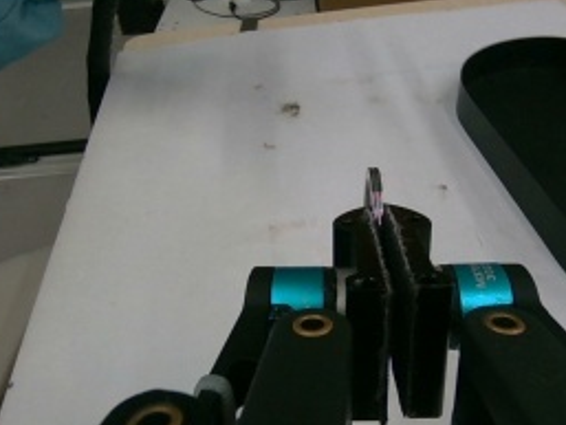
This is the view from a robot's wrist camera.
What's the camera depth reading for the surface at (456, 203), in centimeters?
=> Maybe 30.4 centimeters.
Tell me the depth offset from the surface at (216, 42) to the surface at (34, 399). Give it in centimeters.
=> -30.6 centimeters, approximately.
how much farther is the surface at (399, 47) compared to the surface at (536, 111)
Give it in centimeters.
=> Roughly 11.8 centimeters farther from the camera.
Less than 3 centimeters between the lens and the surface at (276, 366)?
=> Nope.
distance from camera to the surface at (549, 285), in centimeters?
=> Around 24.8 centimeters.
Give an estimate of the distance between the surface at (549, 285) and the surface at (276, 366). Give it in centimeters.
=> Roughly 23.8 centimeters.
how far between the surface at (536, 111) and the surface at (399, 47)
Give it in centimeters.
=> I get 16.9 centimeters.
